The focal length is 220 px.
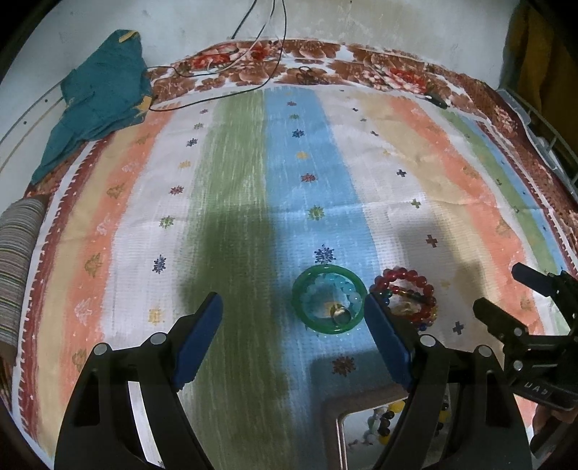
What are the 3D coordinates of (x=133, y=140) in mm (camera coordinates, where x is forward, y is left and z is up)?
(356, 346, 213)

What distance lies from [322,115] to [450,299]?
382 millimetres

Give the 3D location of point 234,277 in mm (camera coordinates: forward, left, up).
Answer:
(218, 59, -39)

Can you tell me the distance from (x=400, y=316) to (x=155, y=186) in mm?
360

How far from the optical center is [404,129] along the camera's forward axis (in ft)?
1.252

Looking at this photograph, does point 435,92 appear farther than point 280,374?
Yes

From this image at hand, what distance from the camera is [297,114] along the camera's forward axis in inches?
15.14

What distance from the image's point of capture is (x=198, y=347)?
0.073 meters

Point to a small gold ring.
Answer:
(341,313)

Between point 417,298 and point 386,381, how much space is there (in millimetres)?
94

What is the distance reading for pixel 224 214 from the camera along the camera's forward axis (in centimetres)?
25.9

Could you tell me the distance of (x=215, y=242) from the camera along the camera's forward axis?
238 mm

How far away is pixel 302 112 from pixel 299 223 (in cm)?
26.8

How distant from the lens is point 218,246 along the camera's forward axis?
236 mm

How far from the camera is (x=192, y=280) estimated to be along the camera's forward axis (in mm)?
212

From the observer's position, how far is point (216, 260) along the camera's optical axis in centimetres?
22.7

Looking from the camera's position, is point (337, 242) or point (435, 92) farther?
point (435, 92)

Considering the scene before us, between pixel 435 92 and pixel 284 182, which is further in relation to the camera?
pixel 435 92
